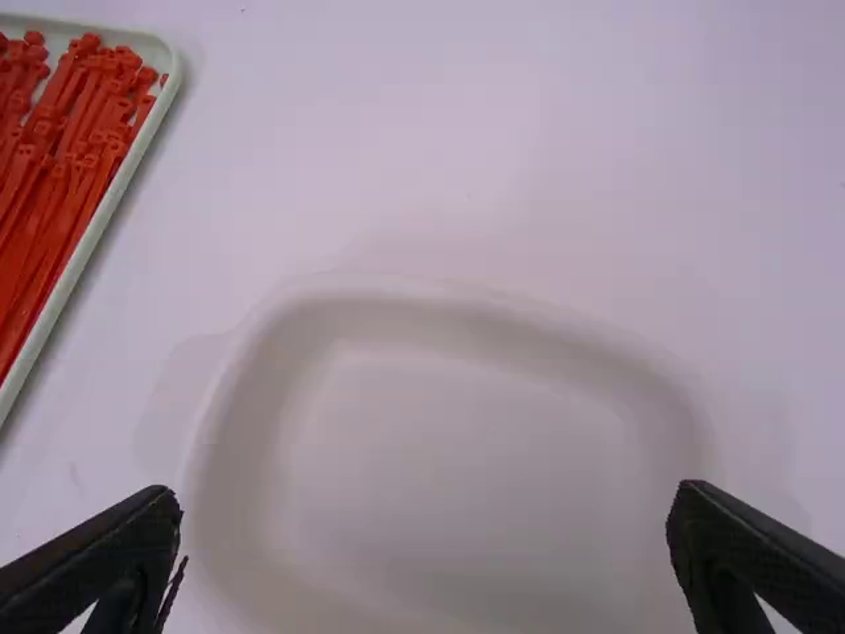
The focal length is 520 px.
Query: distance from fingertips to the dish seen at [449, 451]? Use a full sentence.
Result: From the end effector fingertips to the dish seen at [449, 451] it is 0.127 meters.
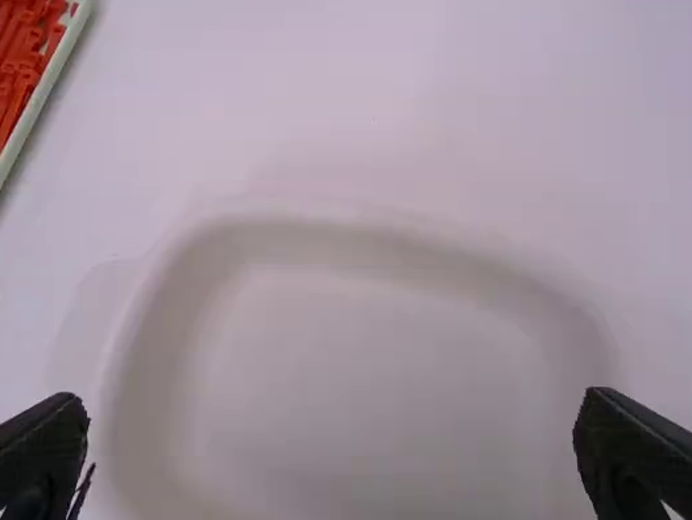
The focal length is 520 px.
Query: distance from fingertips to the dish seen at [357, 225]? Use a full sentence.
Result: From the end effector fingertips to the dish seen at [357, 225] it is 0.121 meters.
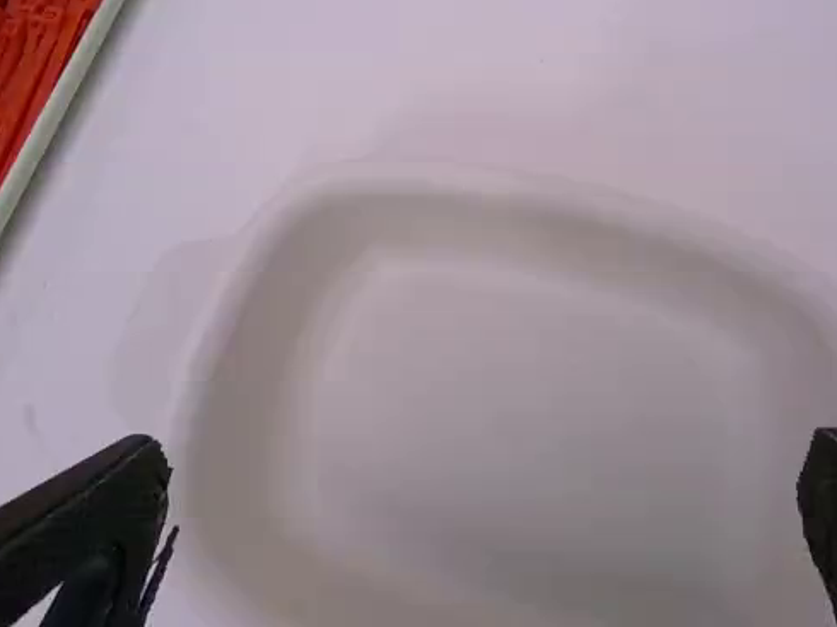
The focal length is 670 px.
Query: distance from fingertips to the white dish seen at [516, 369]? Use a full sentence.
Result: From the end effector fingertips to the white dish seen at [516, 369] it is 0.129 meters.
